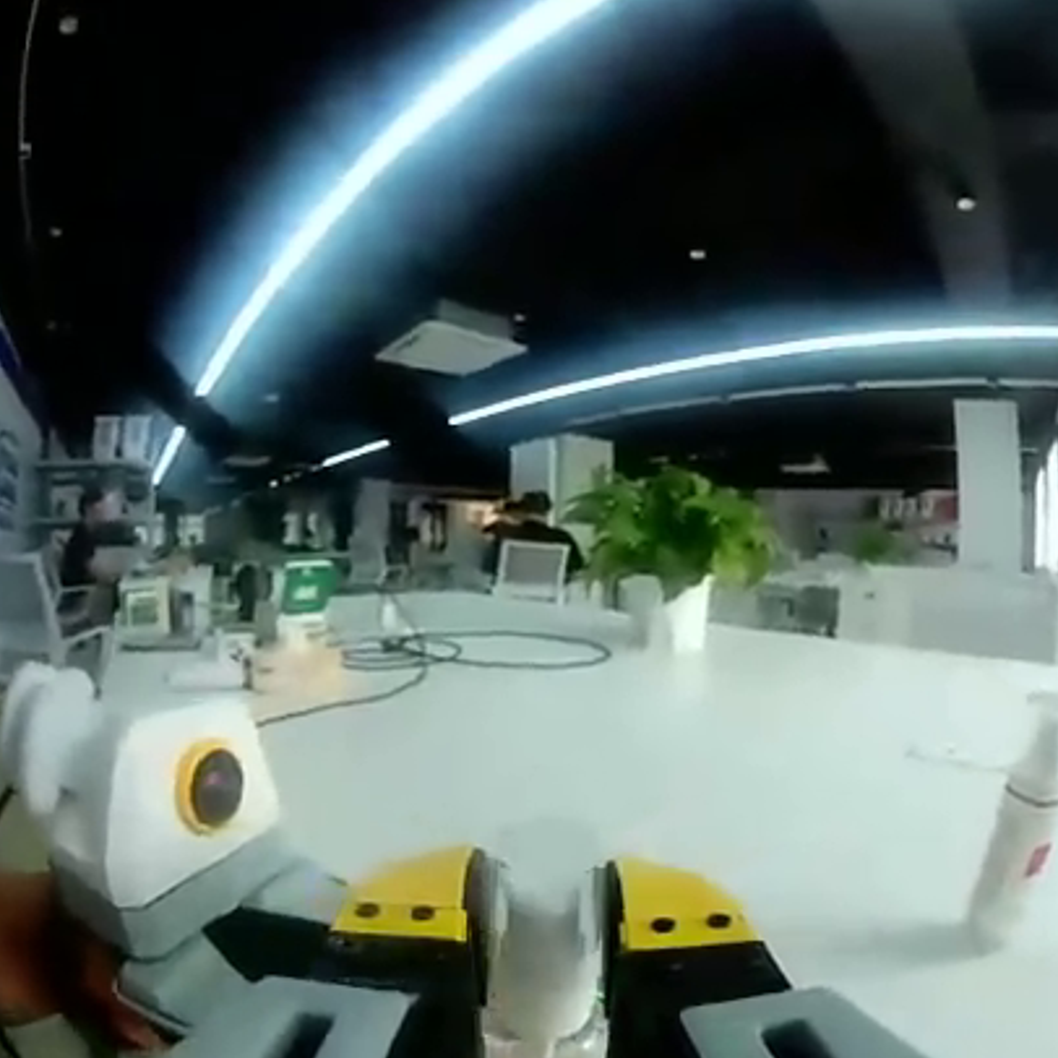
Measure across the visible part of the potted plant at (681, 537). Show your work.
Actual size: about 25.2 cm
Opposite edges: (621, 586), (739, 492)
Size in the image = sqrt((739 - 621)^2 + (586 - 492)^2) = 151 px
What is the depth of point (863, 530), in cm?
427.5
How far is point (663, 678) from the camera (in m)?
0.752
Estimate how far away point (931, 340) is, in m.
2.845
